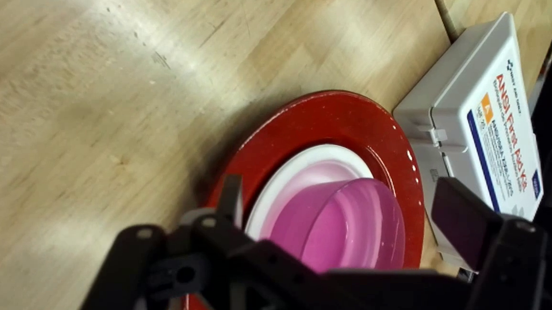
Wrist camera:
How far is the surface at (84, 4) from me, looking through this camera (mm)? Roughly is fine. 171
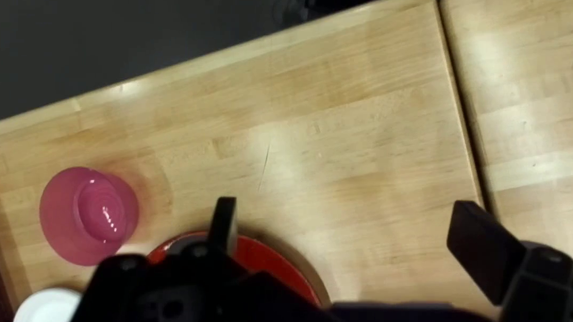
How far is the surface at (6, 67) from me, looking through this camera (mm)? Roughly is fine. 1470
